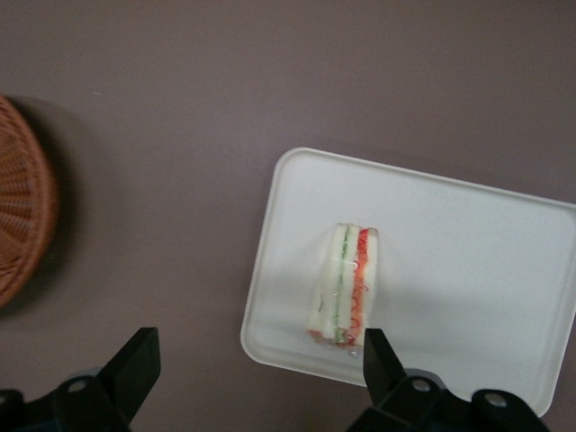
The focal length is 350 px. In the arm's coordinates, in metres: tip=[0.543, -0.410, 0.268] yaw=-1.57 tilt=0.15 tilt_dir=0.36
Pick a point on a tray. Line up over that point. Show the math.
Tray: pixel (474, 305)
Going straight down, the gripper lands at: (291, 259)
Error right in the picture ≈ 0.219 m
Error up in the picture ≈ -0.057 m
Picture right, in the arm's axes = (cos(yaw), sin(yaw)) = (cos(-1.57), sin(-1.57)) = (0.001, -1.000)
Picture up, in the arm's axes = (-sin(yaw), cos(yaw)) = (1.000, 0.001)
Move = error right × picture right + error up × picture up = 0.219 × (0.001, -1.000) + (-0.057) × (1.000, 0.001) = (-0.057, -0.219) m
Target = tip + move = (0.543, -0.410) + (-0.057, -0.219) = (0.486, -0.629) m
Distance to move = √((-0.057)² + (-0.219)²) = 0.226 m
Lined up before the move (within 0.02 m)? 0.226 ≥ 0.02, so no
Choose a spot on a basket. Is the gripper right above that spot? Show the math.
Basket: pixel (19, 220)
Going straight down, the gripper lands at: (291, 259)
Error right in the picture ≈ -0.331 m
Error up in the picture ≈ 0.049 m
Picture right, in the arm's axes = (cos(yaw), sin(yaw)) = (cos(-1.57), sin(-1.57)) = (0.001, -1.000)
Picture up, in the arm's axes = (-sin(yaw), cos(yaw)) = (1.000, 0.001)
Move = error right × picture right + error up × picture up = -0.331 × (0.001, -1.000) + 0.049 × (1.000, 0.001) = (0.049, 0.331) m
Target = tip + move = (0.543, -0.410) + (0.049, 0.331) = (0.592, -0.079) m
Distance to move = √(0.049² + 0.331²) = 0.335 m
Lined up (within 0.02 m)? 0.335 ≥ 0.02, so no
